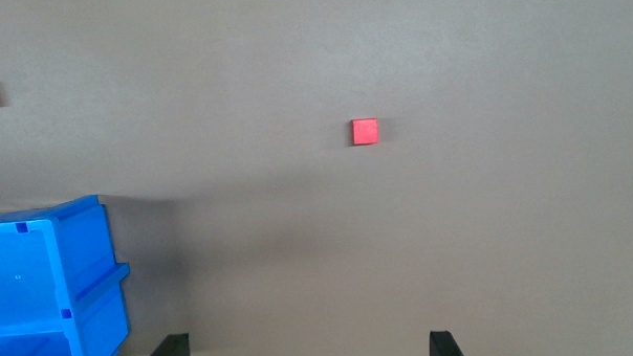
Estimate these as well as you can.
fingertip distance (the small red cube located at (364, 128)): 45 cm
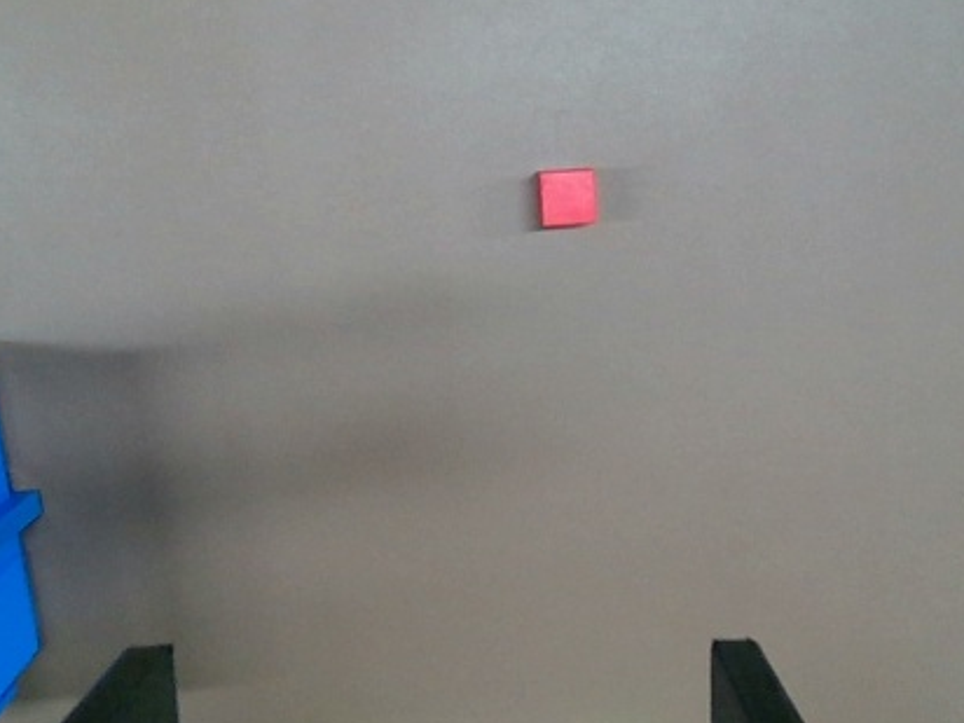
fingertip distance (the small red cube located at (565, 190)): 45 cm
